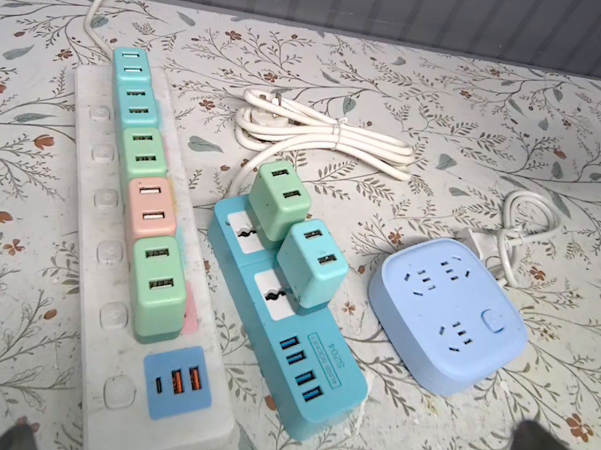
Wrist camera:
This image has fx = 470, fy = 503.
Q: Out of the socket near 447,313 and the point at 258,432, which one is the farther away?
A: the socket near 447,313
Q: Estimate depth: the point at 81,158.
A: 0.337 meters
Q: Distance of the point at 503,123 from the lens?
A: 0.589 meters
